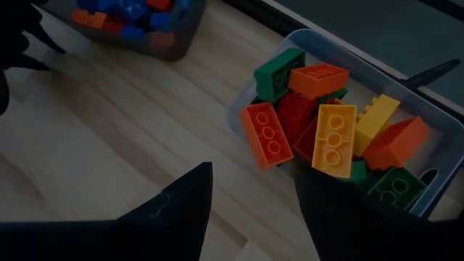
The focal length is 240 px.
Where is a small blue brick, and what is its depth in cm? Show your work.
Pixel: (131, 32)
Edge pixels: (121, 30), (142, 35)
Size in the image = sqrt((142 - 121)**2 + (35 - 30)**2) = 22 px
Actual size ~ 3.1 cm
Depth = focal length * actual size / size in the image = 240 * 3.1 / 22 = 33.8 cm
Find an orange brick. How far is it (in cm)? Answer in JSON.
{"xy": [317, 80], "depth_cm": 21.7}
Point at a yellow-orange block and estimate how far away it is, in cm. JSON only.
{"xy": [332, 155], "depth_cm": 20.9}
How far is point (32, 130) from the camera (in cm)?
35.6
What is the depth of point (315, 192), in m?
0.09
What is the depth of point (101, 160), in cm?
33.3
